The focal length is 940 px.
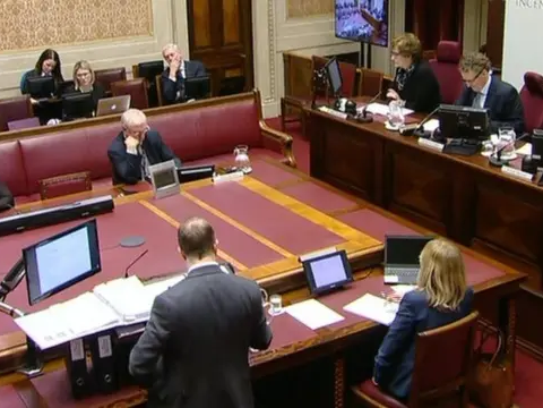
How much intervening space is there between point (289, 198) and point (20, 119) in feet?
11.2

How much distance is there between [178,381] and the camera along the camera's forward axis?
322 centimetres

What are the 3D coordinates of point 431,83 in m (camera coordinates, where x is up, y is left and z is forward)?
(0.92, -1.22, 7.14)

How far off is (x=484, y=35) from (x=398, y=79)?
3.98 m

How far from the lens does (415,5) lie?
431 inches

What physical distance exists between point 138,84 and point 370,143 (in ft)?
9.79

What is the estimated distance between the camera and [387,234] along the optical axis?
4959 millimetres

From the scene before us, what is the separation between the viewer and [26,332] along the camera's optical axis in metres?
3.54

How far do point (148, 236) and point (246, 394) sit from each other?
1819mm

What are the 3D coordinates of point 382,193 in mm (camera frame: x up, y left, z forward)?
(76, -782, 6592)

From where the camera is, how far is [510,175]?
5.30 m

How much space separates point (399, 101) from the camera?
7.16m

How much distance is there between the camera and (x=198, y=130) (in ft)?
24.6

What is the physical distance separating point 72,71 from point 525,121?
4.76 m

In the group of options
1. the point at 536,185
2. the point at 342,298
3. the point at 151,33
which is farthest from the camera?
the point at 151,33

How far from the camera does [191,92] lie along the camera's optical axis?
26.8ft

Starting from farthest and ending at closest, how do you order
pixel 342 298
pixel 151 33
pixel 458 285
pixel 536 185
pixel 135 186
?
pixel 151 33 → pixel 135 186 → pixel 536 185 → pixel 342 298 → pixel 458 285

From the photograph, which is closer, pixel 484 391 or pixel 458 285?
pixel 458 285

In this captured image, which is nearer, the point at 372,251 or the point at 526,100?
the point at 372,251

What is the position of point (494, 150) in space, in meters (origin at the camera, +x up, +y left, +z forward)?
(0.32, -1.35, 5.69)

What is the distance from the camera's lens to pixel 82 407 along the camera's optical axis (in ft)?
11.3

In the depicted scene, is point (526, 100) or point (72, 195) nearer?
point (72, 195)

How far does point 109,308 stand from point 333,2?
8037mm
